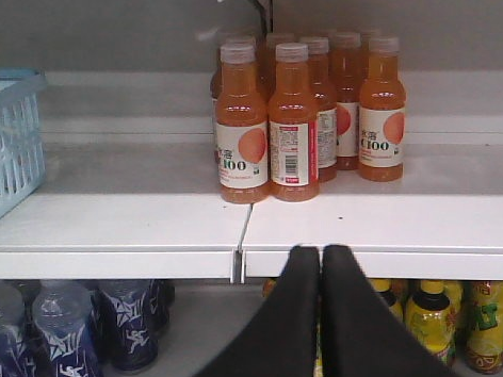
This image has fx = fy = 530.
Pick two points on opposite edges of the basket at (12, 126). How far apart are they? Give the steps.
True size ≈ 18.7 cm
Edges: (12, 69), (12, 208)
Size in pixels = 208 − 69 = 139 px
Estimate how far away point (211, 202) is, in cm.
67.4
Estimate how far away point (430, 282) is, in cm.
67.4
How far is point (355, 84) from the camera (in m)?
0.738
